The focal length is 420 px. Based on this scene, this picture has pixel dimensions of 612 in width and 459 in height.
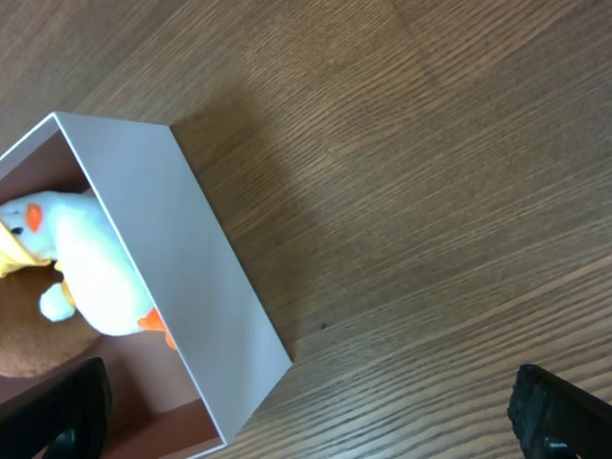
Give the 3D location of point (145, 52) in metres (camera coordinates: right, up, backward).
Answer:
(-0.112, 0.124, -0.291)

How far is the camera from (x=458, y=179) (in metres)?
0.236

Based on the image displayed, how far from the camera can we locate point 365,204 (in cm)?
25.6

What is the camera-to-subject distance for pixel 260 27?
0.261 metres

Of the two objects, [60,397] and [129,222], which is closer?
[60,397]

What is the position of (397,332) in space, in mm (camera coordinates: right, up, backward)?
(58, -65, -262)

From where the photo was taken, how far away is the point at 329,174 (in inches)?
10.27

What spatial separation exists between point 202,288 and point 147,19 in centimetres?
19.2

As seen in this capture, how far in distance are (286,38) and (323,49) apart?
0.025 metres

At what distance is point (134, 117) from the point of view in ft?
0.991

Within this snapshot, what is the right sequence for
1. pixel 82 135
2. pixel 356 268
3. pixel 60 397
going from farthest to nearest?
pixel 356 268
pixel 82 135
pixel 60 397

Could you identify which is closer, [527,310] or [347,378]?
[527,310]

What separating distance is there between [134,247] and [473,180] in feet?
0.617

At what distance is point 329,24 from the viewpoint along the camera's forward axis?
0.247m

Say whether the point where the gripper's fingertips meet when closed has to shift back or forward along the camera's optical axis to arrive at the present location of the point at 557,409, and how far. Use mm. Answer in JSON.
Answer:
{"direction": "back", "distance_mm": 18}

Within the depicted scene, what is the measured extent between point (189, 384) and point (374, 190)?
20.5 centimetres

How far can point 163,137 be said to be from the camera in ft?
0.924

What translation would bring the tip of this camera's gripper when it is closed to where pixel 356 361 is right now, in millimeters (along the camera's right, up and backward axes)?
(31, -53, -179)

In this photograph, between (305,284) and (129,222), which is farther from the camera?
(305,284)

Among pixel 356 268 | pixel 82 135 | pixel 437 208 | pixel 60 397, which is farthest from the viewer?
pixel 356 268

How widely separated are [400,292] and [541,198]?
96 mm

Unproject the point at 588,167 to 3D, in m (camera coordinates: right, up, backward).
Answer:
(0.151, 0.033, -0.214)

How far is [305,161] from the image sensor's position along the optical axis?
26.5 centimetres

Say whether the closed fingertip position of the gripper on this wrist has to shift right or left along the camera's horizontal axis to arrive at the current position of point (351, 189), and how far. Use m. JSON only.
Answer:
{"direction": "right", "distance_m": 0.026}

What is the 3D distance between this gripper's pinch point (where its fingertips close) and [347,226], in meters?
0.173

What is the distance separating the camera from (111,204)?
0.213 metres

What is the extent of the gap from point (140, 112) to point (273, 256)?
142 millimetres
